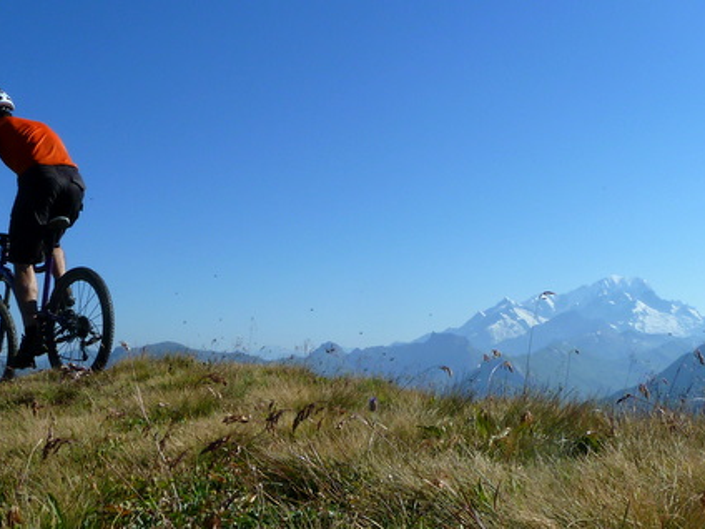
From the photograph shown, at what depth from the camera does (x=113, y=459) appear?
9.84 ft

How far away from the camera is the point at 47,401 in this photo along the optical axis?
5.64 metres

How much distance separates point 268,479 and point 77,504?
28.3 inches

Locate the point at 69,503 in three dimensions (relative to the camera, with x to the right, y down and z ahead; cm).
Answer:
(-96, 81, 225)

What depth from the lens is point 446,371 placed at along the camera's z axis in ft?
15.9

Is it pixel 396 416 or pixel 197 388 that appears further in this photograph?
pixel 197 388

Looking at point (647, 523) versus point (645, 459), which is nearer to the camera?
point (647, 523)

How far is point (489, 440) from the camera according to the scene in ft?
10.3

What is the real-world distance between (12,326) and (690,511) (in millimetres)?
7056

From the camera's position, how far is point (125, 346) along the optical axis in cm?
640

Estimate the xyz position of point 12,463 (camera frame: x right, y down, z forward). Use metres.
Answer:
(-1.47, 0.86, 2.89)

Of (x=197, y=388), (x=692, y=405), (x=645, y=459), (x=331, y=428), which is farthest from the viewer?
(x=197, y=388)

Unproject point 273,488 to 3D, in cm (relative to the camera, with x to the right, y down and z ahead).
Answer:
(-31, 89, 265)

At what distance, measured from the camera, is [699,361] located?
197 inches

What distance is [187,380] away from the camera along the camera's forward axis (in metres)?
6.21

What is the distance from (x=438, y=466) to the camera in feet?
8.04

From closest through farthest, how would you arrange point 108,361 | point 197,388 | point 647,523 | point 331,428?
1. point 647,523
2. point 331,428
3. point 197,388
4. point 108,361

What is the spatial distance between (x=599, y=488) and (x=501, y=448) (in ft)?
3.44

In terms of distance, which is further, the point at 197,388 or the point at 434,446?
the point at 197,388

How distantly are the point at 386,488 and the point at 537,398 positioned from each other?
2562 millimetres

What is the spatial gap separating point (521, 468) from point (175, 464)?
51.8 inches

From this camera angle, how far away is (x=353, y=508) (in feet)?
7.34

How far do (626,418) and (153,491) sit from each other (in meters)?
2.54
